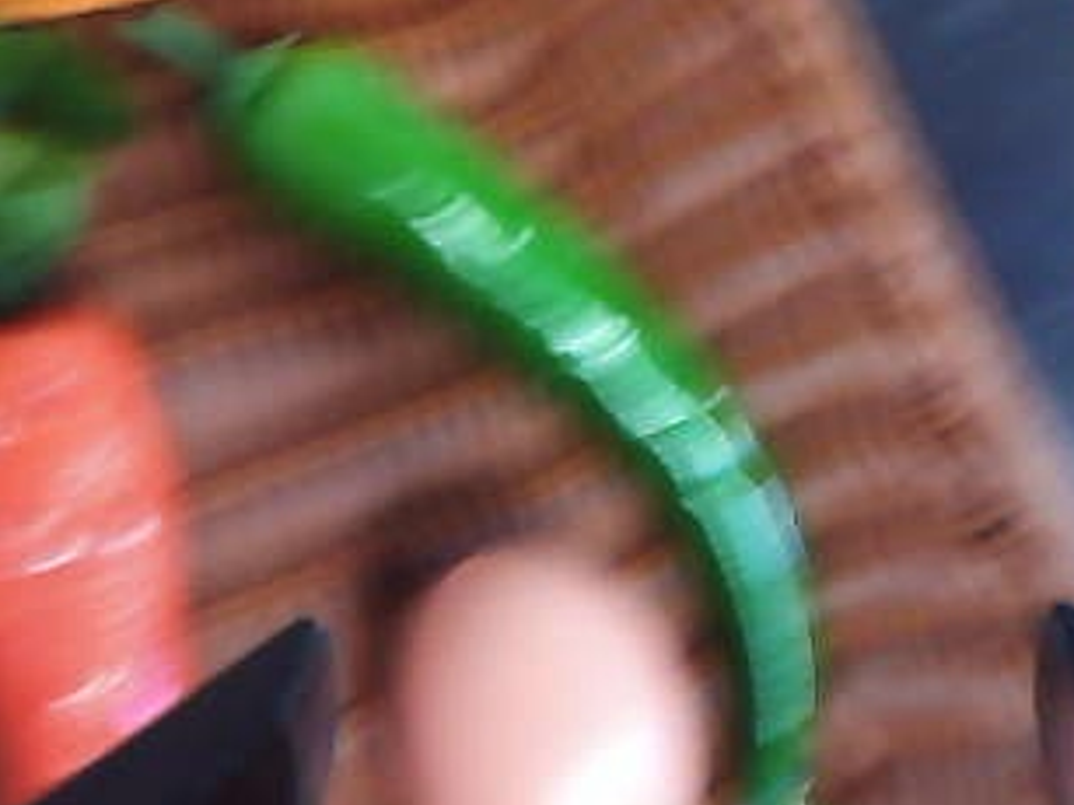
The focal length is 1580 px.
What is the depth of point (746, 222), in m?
0.290
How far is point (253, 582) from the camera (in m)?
0.261
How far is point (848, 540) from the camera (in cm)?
29.2
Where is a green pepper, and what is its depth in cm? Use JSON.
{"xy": [351, 152], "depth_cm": 25.4}
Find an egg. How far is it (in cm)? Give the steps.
Position in the image: (543, 691)
Endpoints: (406, 779), (702, 705)
Apparent size = sqrt((702 - 406)**2 + (779 - 705)**2) = 305 px
Physical size ~ 4.7 cm
Distance = focal length * physical size / apparent size = 1580 * 4.7 / 305 = 24.3 cm
